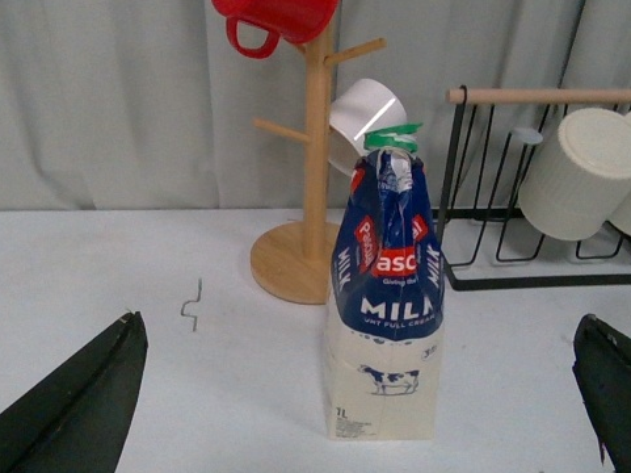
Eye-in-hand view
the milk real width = 3 in.
